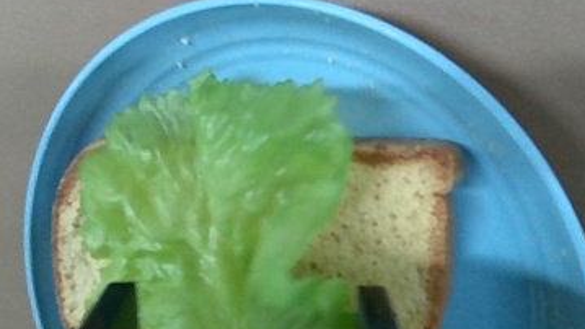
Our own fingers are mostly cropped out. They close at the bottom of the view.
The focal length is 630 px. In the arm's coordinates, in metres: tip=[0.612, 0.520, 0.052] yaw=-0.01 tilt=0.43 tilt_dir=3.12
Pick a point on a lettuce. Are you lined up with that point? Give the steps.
Lettuce: pixel (224, 217)
Going straight down, the gripper lands at: (279, 290)
Gap right in the picture ~ -0.016 m
Gap up in the picture ~ 0.020 m
Picture right, in the arm's axes = (cos(yaw), sin(yaw)) = (cos(-0.01), sin(-0.01)) = (1.000, -0.010)
Picture up, in the arm's axes = (-sin(yaw), cos(yaw)) = (0.010, 1.000)
Move = gap right * picture right + gap up * picture up = -0.016 * (1.000, -0.010) + 0.020 * (0.010, 1.000) = (-0.016, 0.020) m
Target = tip + move = (0.612, 0.520) + (-0.016, 0.020) = (0.596, 0.540) m
Distance to move = sqrt((-0.016)**2 + 0.020**2) = 0.026 m
Lined up (within 0.02 m)? 0.026 >= 0.02, so no
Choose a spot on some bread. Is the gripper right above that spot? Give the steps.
Bread: pixel (393, 217)
Going straight down, the gripper lands at: (279, 290)
Gap right in the picture ~ 0.030 m
Gap up in the picture ~ 0.020 m
Picture right, in the arm's axes = (cos(yaw), sin(yaw)) = (cos(-0.01), sin(-0.01)) = (1.000, -0.010)
Picture up, in the arm's axes = (-sin(yaw), cos(yaw)) = (0.010, 1.000)
Move = gap right * picture right + gap up * picture up = 0.030 * (1.000, -0.010) + 0.020 * (0.010, 1.000) = (0.030, 0.020) m
Target = tip + move = (0.612, 0.520) + (0.030, 0.020) = (0.642, 0.540) m
Distance to move = sqrt(0.030**2 + 0.020**2) = 0.036 m
Lined up (within 0.02 m)? 0.036 >= 0.02, so no
